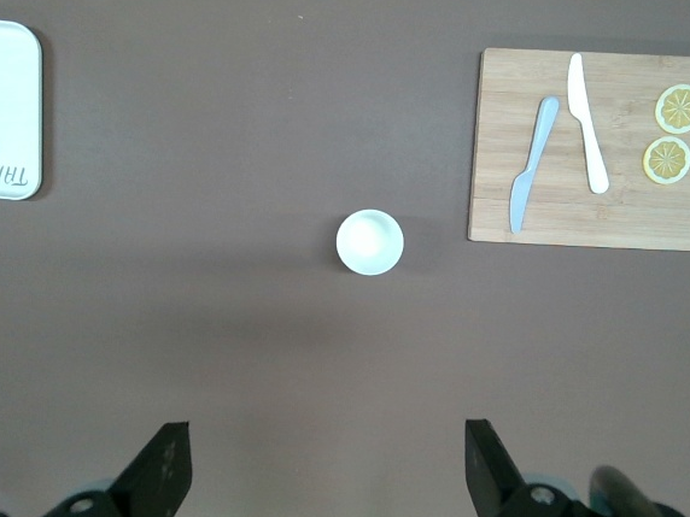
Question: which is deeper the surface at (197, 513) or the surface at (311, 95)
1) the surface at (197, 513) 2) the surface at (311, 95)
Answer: 1)

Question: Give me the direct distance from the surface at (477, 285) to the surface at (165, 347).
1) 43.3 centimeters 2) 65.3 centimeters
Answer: 1)

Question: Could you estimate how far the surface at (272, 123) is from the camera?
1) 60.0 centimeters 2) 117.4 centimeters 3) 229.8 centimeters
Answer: 1)

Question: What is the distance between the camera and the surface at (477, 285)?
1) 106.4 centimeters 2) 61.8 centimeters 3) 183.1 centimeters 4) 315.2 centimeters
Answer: 2)

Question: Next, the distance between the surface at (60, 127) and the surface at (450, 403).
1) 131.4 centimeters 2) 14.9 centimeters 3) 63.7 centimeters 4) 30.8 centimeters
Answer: 3)

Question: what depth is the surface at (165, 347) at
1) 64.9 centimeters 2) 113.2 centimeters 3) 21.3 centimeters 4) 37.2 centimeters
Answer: 1)

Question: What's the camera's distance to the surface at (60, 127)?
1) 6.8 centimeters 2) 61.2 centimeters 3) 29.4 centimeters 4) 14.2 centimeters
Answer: 2)

